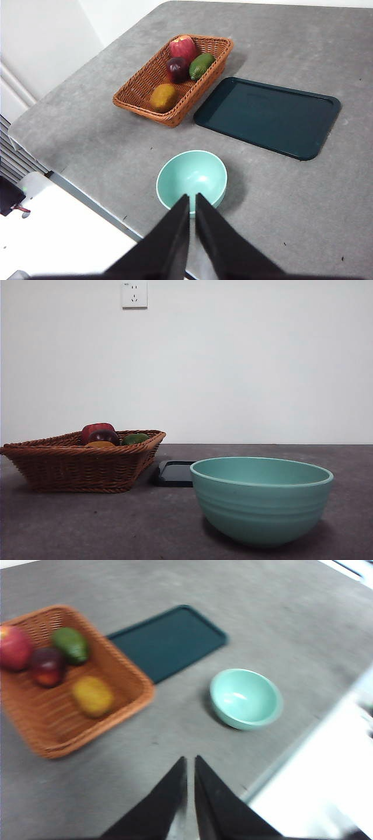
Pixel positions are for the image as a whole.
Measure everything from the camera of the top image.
Query: How wide do my fingers need to spread to hold the dark purple fruit at column 176, row 69? Tell me briefly.
Result: Somewhere near 0.053 metres.
Query: Need to know how long the dark teal rectangular plate at column 268, row 115 is before moving on. Tell me briefly.
Result: I'd guess 0.270 metres.
